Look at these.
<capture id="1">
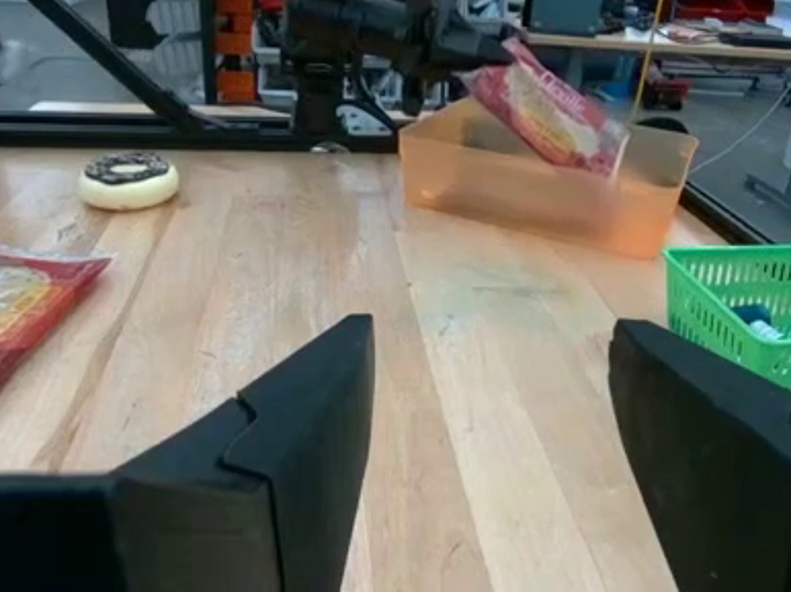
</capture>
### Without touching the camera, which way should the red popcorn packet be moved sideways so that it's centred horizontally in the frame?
left

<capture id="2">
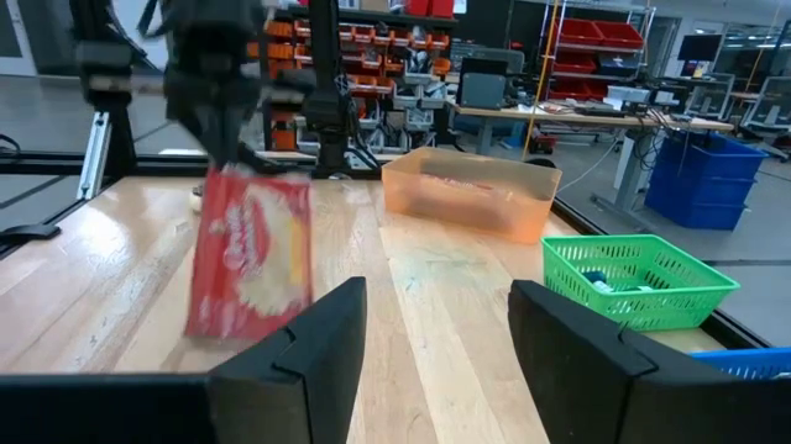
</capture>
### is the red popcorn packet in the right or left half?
left

